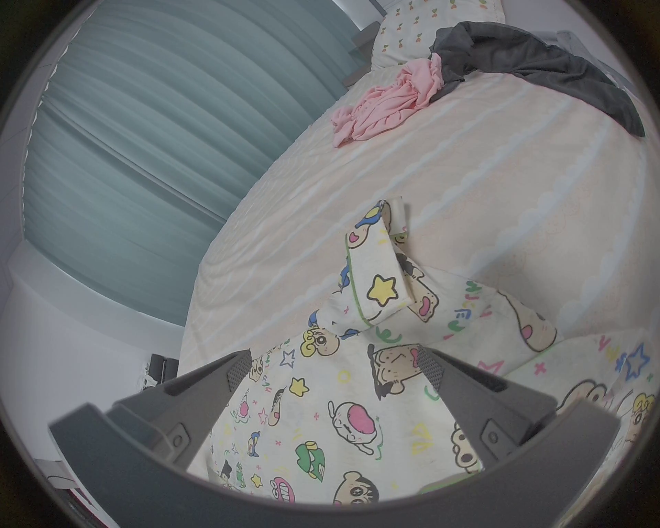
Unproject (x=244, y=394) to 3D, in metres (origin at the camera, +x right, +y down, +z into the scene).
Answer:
(-0.138, 0.212, 0.232)

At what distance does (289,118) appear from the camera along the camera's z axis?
935 millimetres

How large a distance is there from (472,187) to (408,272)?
119 millimetres

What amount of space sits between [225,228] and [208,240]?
0.469m

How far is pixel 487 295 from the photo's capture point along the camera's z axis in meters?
0.102

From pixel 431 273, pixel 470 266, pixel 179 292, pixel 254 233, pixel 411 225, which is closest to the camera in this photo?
pixel 470 266

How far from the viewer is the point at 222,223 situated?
48.70 inches

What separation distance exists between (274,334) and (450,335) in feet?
0.759

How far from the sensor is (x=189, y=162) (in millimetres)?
881

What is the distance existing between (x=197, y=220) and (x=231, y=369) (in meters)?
1.488

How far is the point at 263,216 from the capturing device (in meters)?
0.528

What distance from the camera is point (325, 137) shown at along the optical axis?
505mm

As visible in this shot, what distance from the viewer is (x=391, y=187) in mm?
220

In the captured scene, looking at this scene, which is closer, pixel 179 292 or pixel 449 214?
pixel 449 214

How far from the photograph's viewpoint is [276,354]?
0.737ft

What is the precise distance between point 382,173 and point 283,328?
0.892 ft

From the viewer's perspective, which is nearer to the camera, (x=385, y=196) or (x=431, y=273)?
(x=431, y=273)

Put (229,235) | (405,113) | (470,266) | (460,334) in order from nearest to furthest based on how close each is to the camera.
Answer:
(460,334) < (470,266) < (405,113) < (229,235)

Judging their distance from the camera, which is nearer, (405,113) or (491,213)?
(491,213)

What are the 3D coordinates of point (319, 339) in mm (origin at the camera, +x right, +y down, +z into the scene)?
(-11, 79, 177)

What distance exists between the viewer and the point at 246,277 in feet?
1.349

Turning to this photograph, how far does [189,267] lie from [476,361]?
1867 millimetres

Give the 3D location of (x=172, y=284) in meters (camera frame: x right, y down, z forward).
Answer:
(-1.540, 0.196, 1.385)
